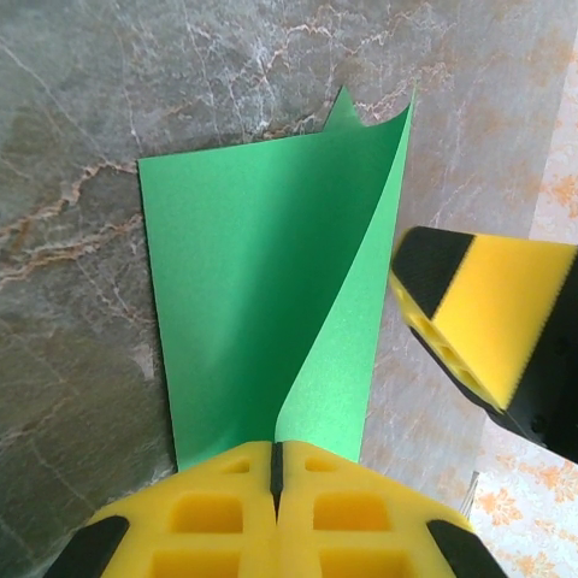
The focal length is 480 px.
Work out how far left or right the paper seen at <264, 301> is from the claw.
left: 0.3 cm
up/down in my cam frame to face the paper seen at <264, 301>
a: up
b: down
a
Depth reading at the paper seen at <264, 301>?
a: 20.3 cm
b: 14.3 cm
c: 7.1 cm
d: 10.1 cm
d
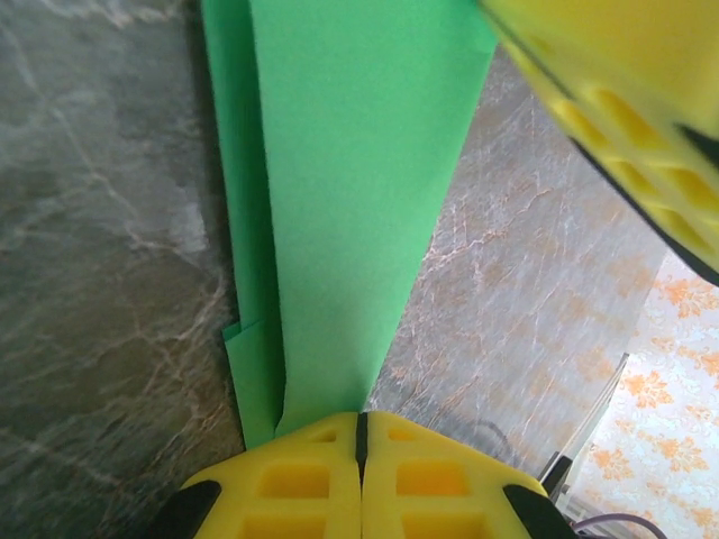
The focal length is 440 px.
up/down in my cam frame to face the paper seen at <349, 181>
a: up
b: down
a
Depth reading at the paper seen at <349, 181>?
a: 3.8 cm
b: 6.3 cm
b
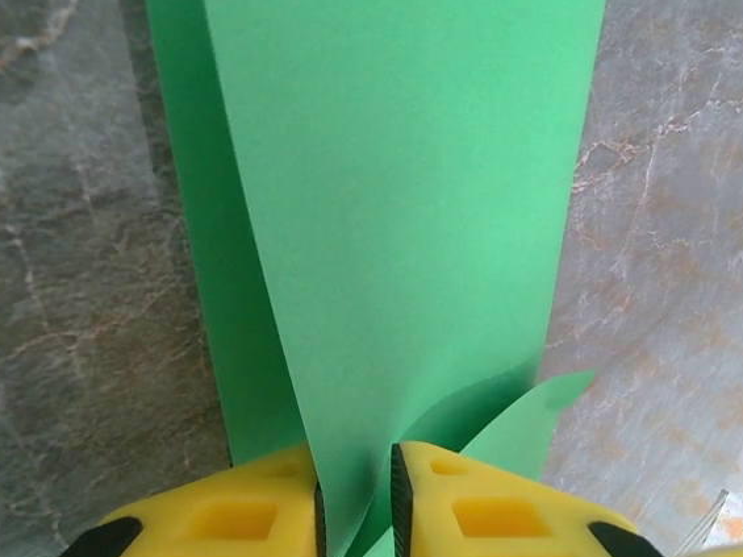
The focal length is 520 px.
up/down in my cam frame to face the paper seen at <403, 192>
a: up
b: down
a
Depth reading at the paper seen at <403, 192>?
a: 4.5 cm
b: 9.0 cm
b
